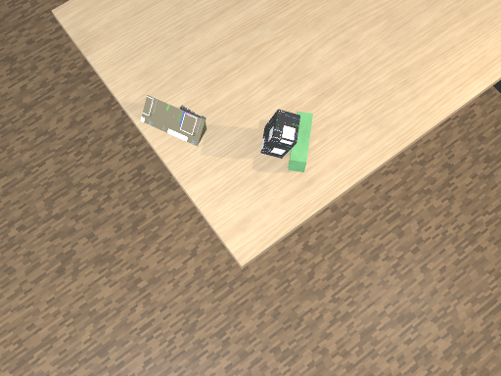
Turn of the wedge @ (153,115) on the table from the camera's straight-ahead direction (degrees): 65
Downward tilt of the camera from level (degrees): 70
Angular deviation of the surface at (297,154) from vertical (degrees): 90
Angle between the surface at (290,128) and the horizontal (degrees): 16
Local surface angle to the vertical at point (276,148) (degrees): 0
